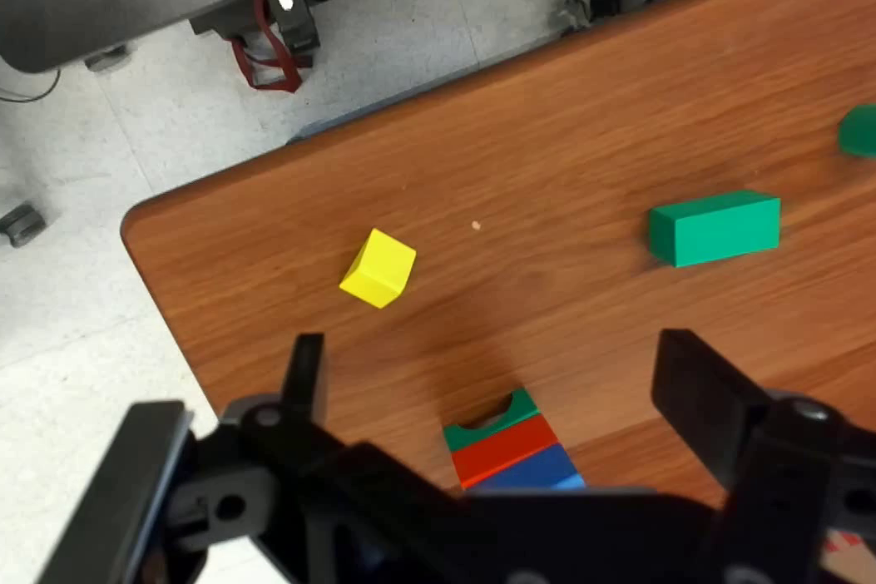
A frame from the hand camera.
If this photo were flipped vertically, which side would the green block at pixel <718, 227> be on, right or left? Right
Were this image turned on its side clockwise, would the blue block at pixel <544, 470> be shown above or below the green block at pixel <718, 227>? Above
